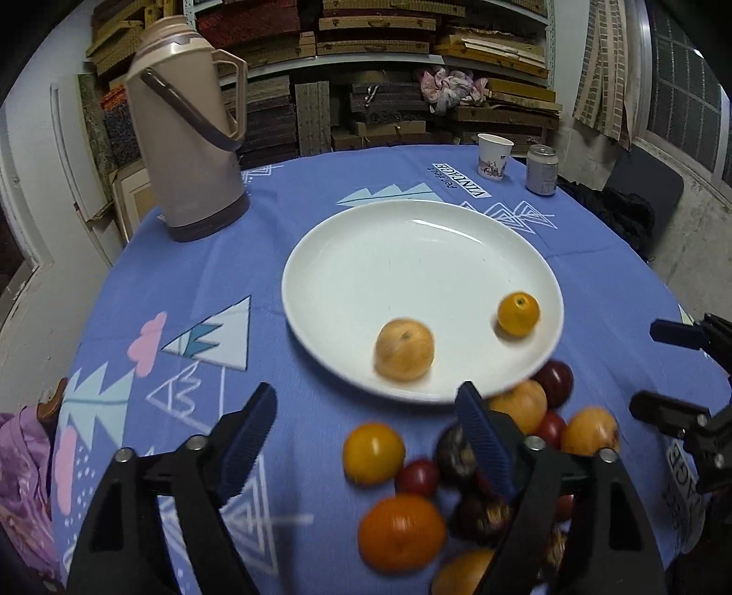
more distant of the spot at (289,477) / the white plate seen at (411,247): The white plate seen at (411,247).
sensor-to-spot at (364,215) distance: 13 inches.
camera-nearest of the tan round fruit seen at (404,350) and the blue patterned tablecloth seen at (192,284): The tan round fruit.
z offset the spot at (170,304) from the small orange citrus seen at (518,314): 3 inches.
closer to camera (the spot at (341,127) vs the spot at (327,412)): The spot at (327,412).
viewer distance to the spot at (474,482): 5 inches.
depth of the spot at (422,415): 7 inches.
